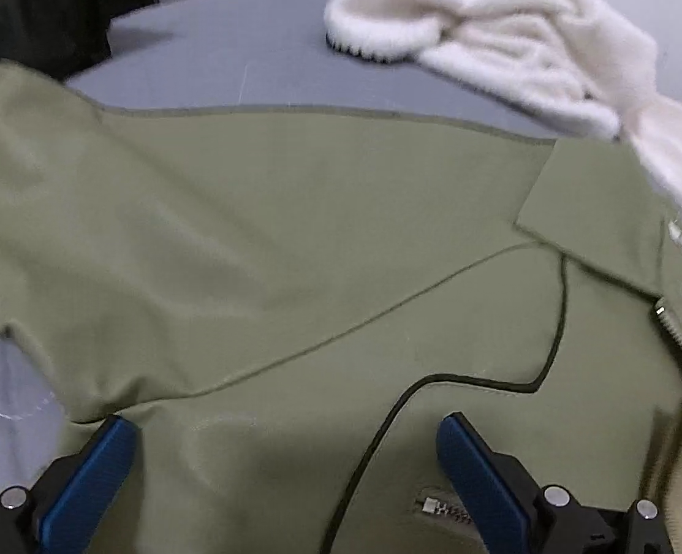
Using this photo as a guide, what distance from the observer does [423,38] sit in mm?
292

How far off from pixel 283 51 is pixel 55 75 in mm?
246

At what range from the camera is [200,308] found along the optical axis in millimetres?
127

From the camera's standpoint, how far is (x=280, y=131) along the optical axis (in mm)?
207

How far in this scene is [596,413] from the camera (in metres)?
0.12

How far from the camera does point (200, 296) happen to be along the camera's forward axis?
0.13m

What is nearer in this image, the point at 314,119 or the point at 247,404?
the point at 247,404

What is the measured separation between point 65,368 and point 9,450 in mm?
45

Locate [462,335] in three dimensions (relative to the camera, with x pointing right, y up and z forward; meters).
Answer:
(0.044, -0.020, 0.129)

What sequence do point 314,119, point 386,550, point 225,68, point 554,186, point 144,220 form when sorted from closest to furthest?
point 386,550
point 144,220
point 554,186
point 314,119
point 225,68

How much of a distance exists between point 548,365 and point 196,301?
13.3cm

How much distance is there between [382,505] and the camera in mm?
95

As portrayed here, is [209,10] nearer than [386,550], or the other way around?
[386,550]

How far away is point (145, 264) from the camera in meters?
0.13

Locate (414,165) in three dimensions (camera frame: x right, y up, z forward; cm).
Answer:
(4.0, 5.9, 19.3)

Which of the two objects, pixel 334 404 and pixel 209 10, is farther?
pixel 209 10

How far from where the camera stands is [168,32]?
38.2cm

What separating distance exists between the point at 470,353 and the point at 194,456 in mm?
97

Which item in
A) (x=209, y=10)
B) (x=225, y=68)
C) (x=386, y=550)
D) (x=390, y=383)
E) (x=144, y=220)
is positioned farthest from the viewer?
(x=209, y=10)

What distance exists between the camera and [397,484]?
0.325 ft

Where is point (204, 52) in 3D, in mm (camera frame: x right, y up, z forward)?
(-127, 231, 315)

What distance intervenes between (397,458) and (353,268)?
0.07m
